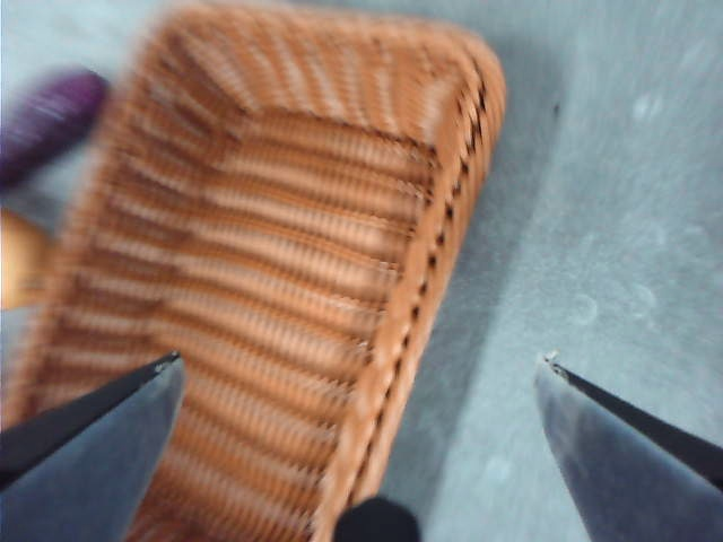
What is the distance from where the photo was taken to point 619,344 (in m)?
0.230

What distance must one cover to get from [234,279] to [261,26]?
0.132 meters

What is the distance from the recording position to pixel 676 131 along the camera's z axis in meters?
0.234

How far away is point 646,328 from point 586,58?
133mm

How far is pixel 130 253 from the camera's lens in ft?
0.888

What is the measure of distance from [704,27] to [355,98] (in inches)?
6.55

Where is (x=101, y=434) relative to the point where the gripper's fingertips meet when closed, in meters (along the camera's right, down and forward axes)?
(-0.047, 0.003, -0.044)

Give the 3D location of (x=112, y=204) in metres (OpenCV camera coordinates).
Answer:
(-0.129, -0.032, 0.257)

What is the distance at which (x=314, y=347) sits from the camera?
10.57 inches

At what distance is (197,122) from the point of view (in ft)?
0.916

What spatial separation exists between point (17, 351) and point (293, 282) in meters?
0.208

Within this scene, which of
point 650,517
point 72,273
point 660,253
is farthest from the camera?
point 72,273

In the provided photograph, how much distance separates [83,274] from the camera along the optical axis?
25.5 cm

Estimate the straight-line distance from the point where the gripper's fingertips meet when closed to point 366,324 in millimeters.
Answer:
128

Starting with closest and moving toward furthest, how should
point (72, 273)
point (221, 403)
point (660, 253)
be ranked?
point (660, 253) < point (72, 273) < point (221, 403)

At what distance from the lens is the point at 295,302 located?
0.907 ft

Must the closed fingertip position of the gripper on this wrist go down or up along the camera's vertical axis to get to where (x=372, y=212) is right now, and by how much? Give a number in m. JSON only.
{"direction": "up", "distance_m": 0.056}

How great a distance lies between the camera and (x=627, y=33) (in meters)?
0.247

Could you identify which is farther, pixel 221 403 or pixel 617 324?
pixel 221 403

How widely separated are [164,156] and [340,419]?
0.166m

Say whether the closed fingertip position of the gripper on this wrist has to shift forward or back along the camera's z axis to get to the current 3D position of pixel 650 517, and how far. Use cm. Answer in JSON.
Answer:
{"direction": "back", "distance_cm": 4.4}

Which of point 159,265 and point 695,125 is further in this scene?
point 159,265

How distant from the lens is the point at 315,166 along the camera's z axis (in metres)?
0.283

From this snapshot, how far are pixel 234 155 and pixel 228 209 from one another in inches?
1.27

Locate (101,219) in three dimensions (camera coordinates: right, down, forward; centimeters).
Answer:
(-13.4, -2.5, 25.5)

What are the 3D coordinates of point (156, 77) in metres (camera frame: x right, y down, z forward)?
(-0.108, -0.097, 0.258)

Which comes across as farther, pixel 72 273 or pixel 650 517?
pixel 72 273
